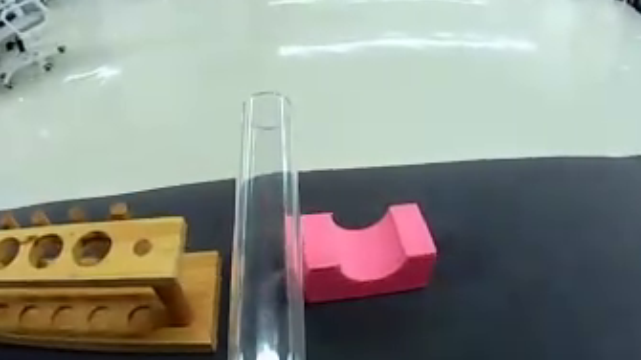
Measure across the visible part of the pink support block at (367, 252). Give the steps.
Real size ~ 4.5 cm
Edge pixels: (365, 227), (373, 296)
Size in pixels = sqrt((373 - 365)**2 + (296 - 227)**2) = 69 px
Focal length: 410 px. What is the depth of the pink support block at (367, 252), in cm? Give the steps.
Depth = focal length * real size / size in pixels = 410 * 4.5 / 69 = 26.7 cm
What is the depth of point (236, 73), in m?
2.08
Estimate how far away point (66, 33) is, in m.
2.92
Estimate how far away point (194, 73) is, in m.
2.12
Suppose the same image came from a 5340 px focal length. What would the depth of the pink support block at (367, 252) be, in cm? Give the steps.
Depth = focal length * real size / size in pixels = 5340 * 4.5 / 69 = 348.3 cm
